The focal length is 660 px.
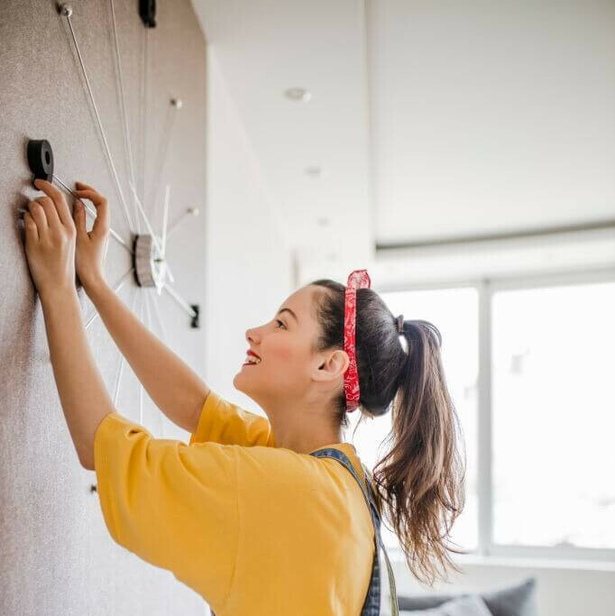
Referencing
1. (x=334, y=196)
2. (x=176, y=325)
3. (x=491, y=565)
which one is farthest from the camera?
(x=491, y=565)

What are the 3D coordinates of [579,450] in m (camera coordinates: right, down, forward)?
(1.89, 0.99, 4.59)

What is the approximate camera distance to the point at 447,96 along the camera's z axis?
2.51m

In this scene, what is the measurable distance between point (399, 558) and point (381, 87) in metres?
3.15

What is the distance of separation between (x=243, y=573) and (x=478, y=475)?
14.1 ft

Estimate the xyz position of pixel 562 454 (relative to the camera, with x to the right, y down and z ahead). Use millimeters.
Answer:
(1794, 1029, 4641)

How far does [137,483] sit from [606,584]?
13.3 ft

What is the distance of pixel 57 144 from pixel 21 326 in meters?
0.26

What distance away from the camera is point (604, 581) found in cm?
397

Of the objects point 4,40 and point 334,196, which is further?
point 334,196

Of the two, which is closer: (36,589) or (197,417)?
(36,589)

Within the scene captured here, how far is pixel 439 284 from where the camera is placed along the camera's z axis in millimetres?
5039

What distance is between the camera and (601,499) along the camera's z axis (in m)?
4.53

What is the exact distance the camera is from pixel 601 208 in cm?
379

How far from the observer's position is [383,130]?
9.26ft

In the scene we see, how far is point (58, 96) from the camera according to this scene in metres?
0.90

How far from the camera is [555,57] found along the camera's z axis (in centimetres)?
226

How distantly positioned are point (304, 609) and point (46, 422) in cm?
41

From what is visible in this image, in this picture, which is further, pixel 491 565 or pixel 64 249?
pixel 491 565

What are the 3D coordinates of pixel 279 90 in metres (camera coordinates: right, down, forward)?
(-0.10, -0.76, 2.30)

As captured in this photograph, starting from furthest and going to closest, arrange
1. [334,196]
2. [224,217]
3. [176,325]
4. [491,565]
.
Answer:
[491,565]
[334,196]
[224,217]
[176,325]

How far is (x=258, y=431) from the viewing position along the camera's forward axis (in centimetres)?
123

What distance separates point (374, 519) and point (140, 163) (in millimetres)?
777
